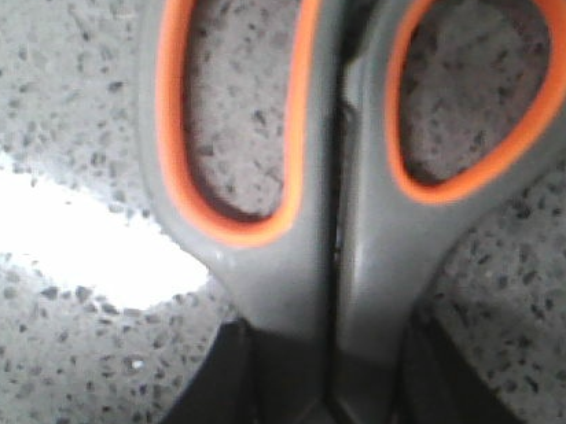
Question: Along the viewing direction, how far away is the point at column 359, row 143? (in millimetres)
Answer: Close to 106 millimetres.

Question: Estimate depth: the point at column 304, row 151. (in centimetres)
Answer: Roughly 11 centimetres from the viewpoint.

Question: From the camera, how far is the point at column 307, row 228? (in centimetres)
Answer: Approximately 11 centimetres.

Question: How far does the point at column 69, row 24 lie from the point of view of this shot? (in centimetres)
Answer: Its depth is about 12 centimetres.

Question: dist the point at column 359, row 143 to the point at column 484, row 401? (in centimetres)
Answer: approx 4 centimetres

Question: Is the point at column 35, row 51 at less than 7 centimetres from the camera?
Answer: No

